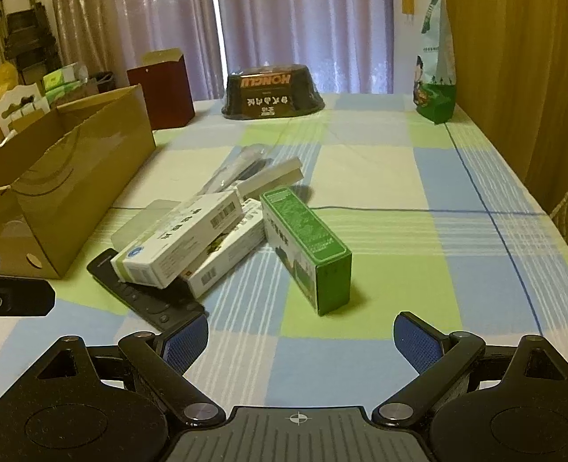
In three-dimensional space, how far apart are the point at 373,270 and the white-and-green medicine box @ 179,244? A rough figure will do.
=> approximately 173 mm
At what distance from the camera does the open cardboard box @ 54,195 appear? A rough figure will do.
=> approximately 316 mm
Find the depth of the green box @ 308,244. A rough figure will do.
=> approximately 249 mm
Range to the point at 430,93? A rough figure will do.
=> approximately 528 mm
